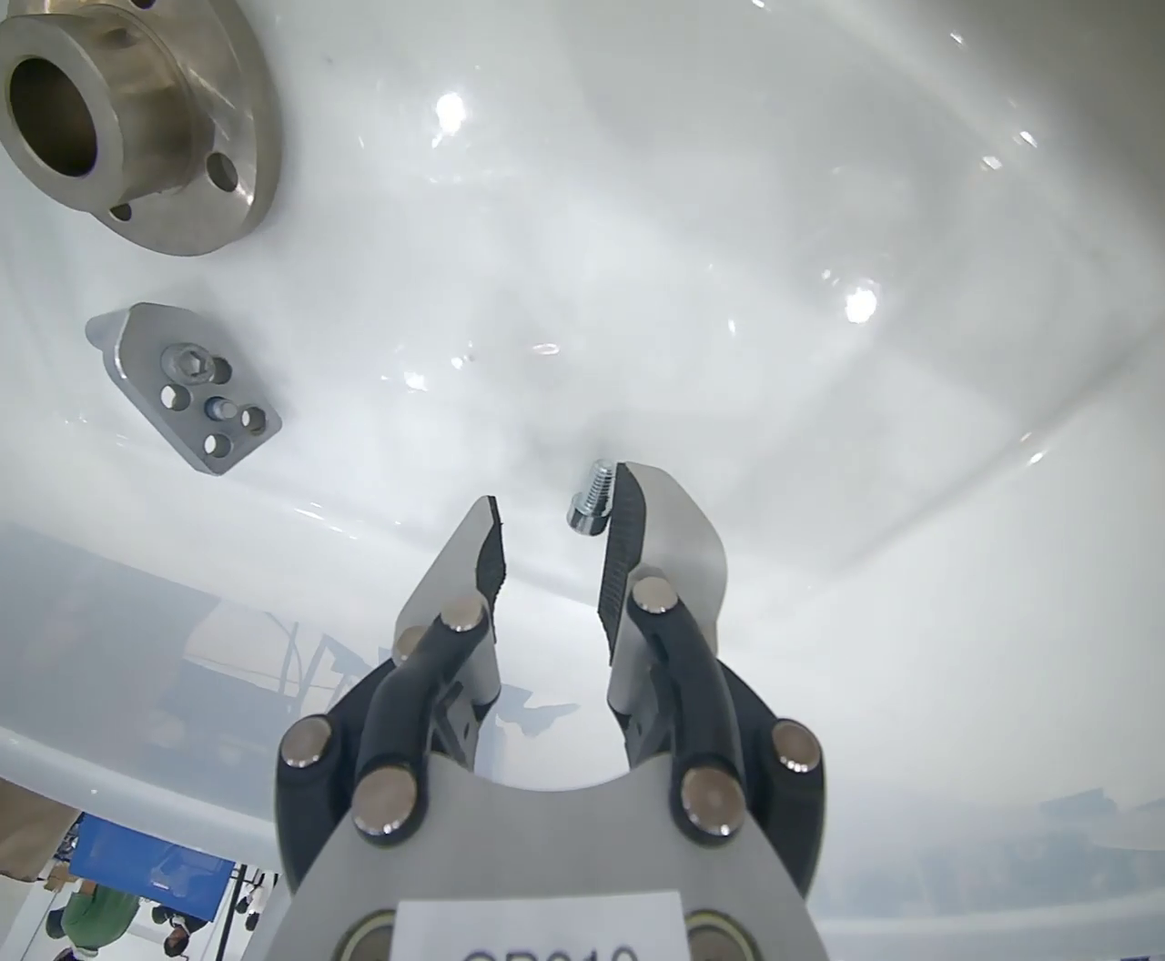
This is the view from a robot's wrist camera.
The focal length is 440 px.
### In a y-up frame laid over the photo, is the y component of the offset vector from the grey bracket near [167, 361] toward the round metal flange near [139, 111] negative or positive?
positive

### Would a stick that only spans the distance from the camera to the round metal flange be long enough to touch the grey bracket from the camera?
no

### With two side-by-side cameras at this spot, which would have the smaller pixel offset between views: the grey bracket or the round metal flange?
the grey bracket

